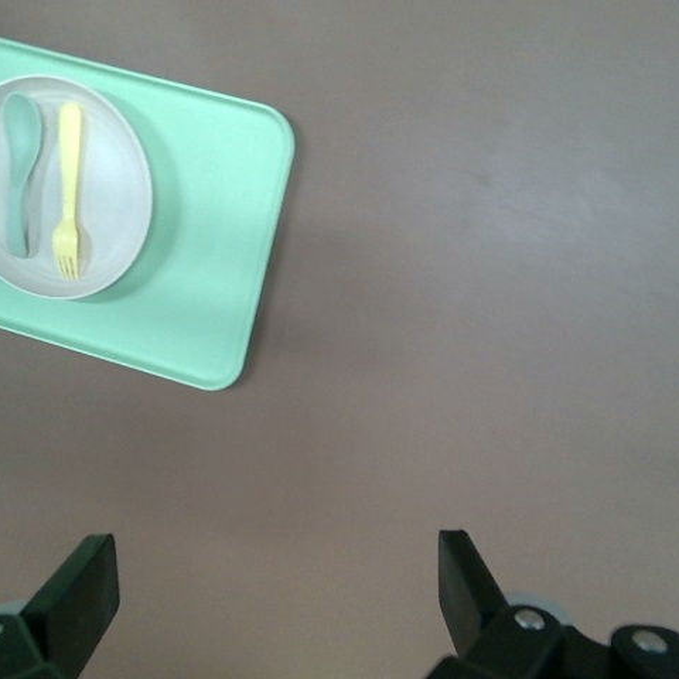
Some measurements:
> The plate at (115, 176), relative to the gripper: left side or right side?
Left, judging by the image.
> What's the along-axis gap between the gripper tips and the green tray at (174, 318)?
It's 0.372m.
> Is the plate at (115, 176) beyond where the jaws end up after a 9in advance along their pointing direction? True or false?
True
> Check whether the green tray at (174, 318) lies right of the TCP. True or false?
False
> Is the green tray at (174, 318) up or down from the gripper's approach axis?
The gripper should go up.
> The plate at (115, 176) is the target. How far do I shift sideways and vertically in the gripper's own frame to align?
The gripper should go 0.169m left and 0.172m up.
